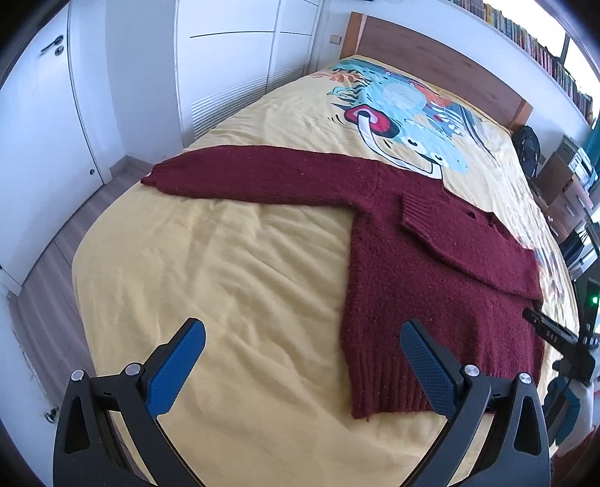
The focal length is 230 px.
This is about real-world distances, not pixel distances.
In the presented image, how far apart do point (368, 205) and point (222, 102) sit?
1.000m

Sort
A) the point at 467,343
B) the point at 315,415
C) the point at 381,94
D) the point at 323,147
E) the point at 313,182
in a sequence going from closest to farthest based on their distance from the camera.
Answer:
the point at 315,415
the point at 467,343
the point at 313,182
the point at 323,147
the point at 381,94

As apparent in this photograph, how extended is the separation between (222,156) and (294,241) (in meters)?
0.243

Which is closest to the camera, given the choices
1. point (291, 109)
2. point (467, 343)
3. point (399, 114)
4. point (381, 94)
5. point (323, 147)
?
point (467, 343)

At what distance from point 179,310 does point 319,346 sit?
177mm

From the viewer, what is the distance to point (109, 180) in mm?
1019

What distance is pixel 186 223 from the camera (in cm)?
33.0

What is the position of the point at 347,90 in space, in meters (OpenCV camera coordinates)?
(0.198, -0.712, 0.823)

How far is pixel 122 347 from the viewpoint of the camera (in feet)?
0.681

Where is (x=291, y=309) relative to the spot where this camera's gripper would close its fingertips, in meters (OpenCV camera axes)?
(-0.013, 0.036, 0.146)

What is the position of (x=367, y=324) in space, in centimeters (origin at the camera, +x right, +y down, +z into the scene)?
(8.1, 9.0, 26.8)

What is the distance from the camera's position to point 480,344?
25.4cm

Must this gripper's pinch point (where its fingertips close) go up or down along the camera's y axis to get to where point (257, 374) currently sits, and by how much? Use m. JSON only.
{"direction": "down", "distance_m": 0.102}

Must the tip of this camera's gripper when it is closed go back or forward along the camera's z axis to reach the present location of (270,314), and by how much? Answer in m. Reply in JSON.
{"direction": "forward", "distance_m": 0.139}

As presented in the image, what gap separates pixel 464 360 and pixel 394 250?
206mm

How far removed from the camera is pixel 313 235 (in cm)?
34.1

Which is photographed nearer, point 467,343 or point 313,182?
point 467,343

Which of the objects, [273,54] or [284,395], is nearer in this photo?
[284,395]

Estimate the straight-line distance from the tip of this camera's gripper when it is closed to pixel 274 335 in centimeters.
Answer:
14.4

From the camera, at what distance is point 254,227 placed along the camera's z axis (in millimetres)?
340

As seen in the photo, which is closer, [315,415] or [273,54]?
[315,415]

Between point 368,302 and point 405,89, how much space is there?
4.441 ft

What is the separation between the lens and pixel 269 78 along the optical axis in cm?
114.7

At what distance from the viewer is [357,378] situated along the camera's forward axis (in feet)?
0.736

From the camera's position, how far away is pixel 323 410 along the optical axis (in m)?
0.212

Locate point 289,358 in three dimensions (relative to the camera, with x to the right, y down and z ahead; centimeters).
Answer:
(-1.4, 12.2, 24.2)

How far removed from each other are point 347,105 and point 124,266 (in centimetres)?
81.3
